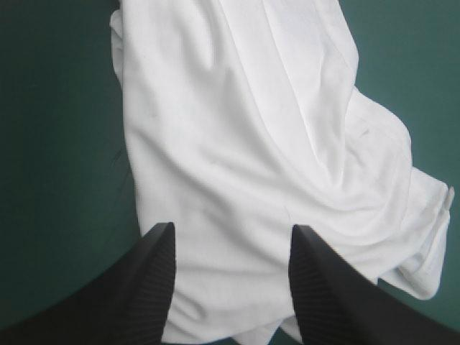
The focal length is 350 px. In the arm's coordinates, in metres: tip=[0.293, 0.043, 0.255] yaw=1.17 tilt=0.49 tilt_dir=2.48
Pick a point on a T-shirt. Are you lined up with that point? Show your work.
T-shirt: at (238, 144)
Going straight down, the gripper lands at: (203, 218)
Gap right in the picture ≈ 0.024 m
Gap up in the picture ≈ 0.056 m
Picture right, in the arm's axes = (cos(yaw), sin(yaw)) = (cos(1.17), sin(1.17)) = (0.390, 0.921)
Picture up, in the arm's axes = (-sin(yaw), cos(yaw)) = (-0.921, 0.390)
Move = gap right × picture right + gap up × picture up = 0.024 × (0.390, 0.921) + 0.056 × (-0.921, 0.390) = (-0.042, 0.044) m
Target = tip + move = (0.293, 0.043) + (-0.042, 0.044) = (0.251, 0.087) m
Length of the move = √((-0.042)² + 0.044²) = 0.061 m
Lined up (within 0.02 m)? 0.061 ≥ 0.02, so no
